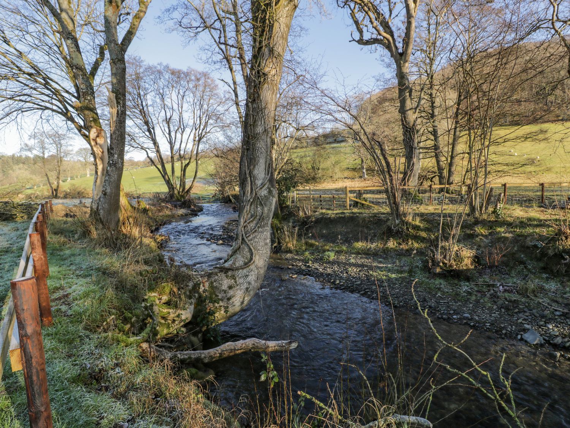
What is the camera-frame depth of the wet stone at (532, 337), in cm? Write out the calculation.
Edge pixels: (527, 331), (542, 343)
Real size parallel to the image plane ≈ 30.7 cm
Apparent size = √((542 - 527)² + (343 - 331)²) = 19 px
Focal length ≈ 290 px
Depth = focal length · real size / apparent size = 290 · 30.7 / 19 = 468.6 cm
